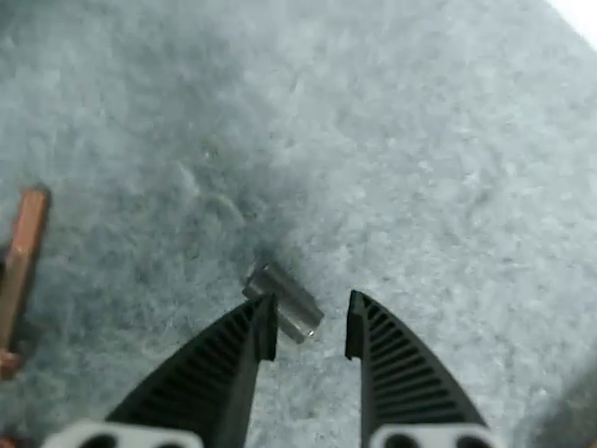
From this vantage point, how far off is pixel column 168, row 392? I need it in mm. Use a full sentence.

In this image, the depth of pixel column 168, row 392 is roughly 80 mm.

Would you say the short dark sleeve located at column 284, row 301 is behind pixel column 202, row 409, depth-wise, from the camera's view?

yep

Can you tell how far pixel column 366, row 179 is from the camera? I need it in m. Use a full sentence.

Measured from the camera, pixel column 366, row 179 is 0.221 m away.

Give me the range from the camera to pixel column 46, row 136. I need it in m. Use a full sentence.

The z-distance from the camera to pixel column 46, row 136 is 0.184 m.

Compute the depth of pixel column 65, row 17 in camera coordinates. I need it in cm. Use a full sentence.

The camera is separated from pixel column 65, row 17 by 20.6 cm.

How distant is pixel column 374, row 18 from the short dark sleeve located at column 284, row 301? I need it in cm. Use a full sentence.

Taking depth into account, the short dark sleeve located at column 284, row 301 and pixel column 374, row 18 are 19.0 cm apart.

